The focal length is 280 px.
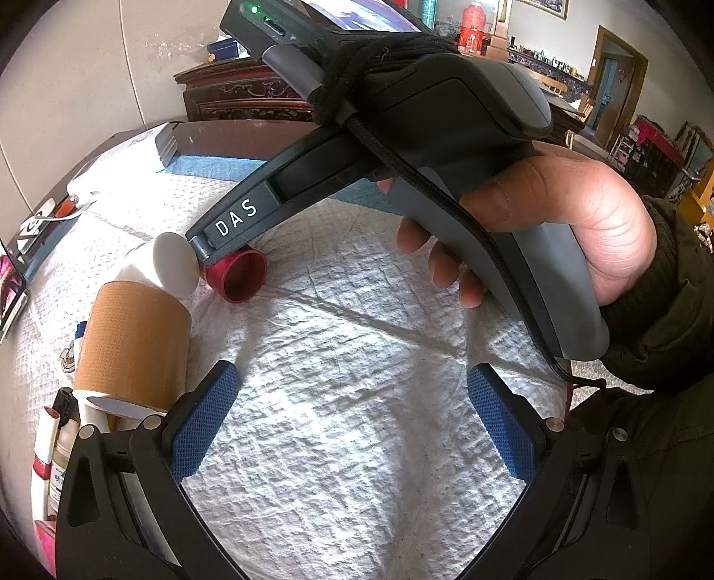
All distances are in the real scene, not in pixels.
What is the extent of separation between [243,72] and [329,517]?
73.8cm

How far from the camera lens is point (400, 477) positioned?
0.290 ft

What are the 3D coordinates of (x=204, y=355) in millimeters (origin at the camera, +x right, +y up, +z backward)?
(-71, -30, -116)

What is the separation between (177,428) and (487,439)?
11.7 centimetres

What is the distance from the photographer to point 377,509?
0.08 metres

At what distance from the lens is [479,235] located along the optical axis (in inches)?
2.57

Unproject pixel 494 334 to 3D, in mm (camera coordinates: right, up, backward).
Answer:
(70, -21, -123)

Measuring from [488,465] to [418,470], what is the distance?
31mm

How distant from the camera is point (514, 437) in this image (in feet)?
0.22

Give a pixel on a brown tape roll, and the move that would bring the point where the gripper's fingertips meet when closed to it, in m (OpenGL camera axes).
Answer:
(132, 343), offset (-0.077, 0.017, 0.058)

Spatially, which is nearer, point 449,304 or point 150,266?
point 150,266

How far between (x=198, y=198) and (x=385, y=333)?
18.2 centimetres

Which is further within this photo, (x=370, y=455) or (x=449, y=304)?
(x=449, y=304)

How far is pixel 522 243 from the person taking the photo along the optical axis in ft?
0.28

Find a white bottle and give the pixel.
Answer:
(172,265)

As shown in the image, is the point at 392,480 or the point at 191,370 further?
the point at 191,370

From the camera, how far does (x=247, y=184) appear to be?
0.271 ft

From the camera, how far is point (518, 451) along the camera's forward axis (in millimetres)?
61

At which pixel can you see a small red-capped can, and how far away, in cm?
(236,275), 13.1 cm

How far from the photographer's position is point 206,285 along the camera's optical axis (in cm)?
14.0
